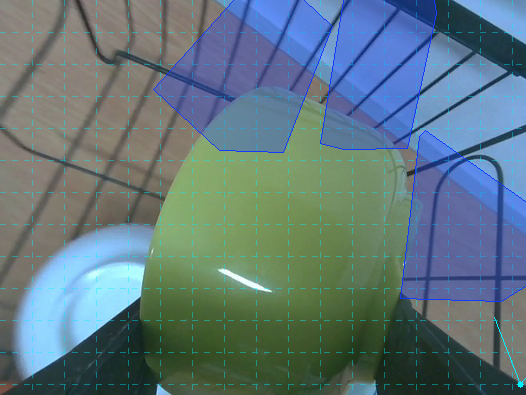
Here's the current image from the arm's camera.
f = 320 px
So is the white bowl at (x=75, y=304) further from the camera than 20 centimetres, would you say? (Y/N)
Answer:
N
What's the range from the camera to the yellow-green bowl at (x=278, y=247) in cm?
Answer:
6.8 centimetres
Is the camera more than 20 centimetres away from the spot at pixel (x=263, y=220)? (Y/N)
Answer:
N
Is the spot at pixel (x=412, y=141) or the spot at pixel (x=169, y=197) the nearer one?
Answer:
The spot at pixel (x=169, y=197)
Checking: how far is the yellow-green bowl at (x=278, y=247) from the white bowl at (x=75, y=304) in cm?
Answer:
13.0 centimetres
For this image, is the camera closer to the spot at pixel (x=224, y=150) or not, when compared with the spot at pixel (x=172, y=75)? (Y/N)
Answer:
Y
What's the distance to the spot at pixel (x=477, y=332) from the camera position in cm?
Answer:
30.0 centimetres
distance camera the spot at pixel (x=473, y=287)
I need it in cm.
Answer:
31.3 centimetres
